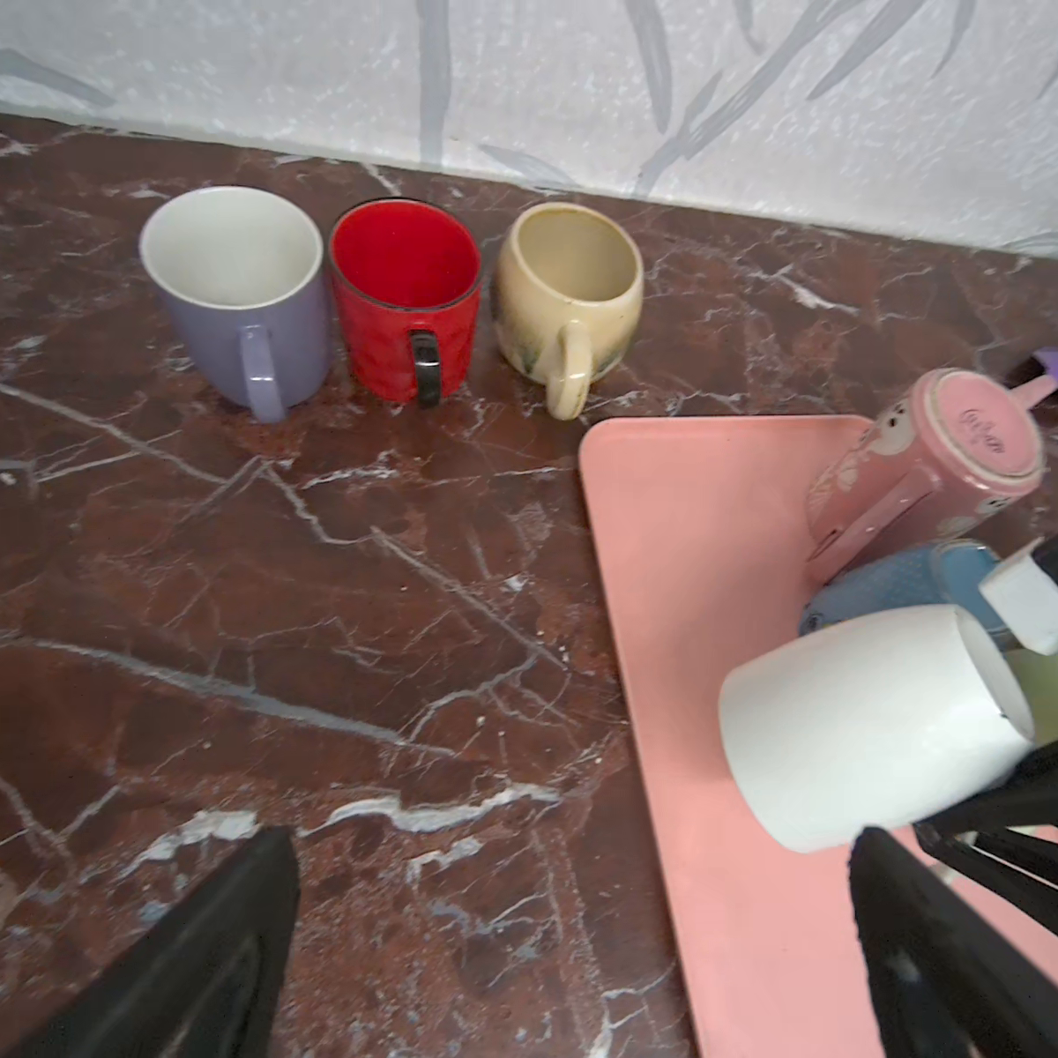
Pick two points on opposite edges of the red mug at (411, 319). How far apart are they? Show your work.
True size ≈ 12.8 cm
Opposite edges: (398, 198), (421, 405)
Size in pixels = √((421 - 398)² + (405 - 198)²) = 208 px
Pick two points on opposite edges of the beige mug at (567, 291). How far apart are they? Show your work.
True size ≈ 11.3 cm
Opposite edges: (533, 380), (597, 213)
Size in pixels = √((597 - 533)² + (380 - 213)²) = 179 px
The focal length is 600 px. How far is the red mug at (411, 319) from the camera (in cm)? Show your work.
Distance = focal length × true size / size in pixels = 600 × 12.8 / 208 = 36.9 cm
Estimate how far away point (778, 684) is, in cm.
26.2
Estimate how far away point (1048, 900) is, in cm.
22.0
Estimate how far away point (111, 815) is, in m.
0.269
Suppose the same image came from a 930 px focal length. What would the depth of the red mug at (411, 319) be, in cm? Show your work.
Distance = focal length × true size / size in pixels = 930 × 12.8 / 208 = 57.2 cm
